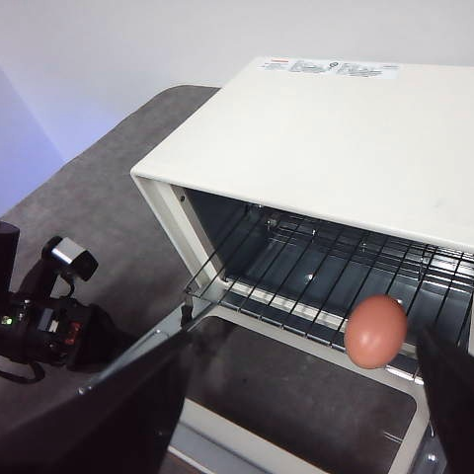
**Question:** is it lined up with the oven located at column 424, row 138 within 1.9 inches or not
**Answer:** No.

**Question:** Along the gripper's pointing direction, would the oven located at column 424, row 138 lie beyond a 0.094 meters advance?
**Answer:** Yes.

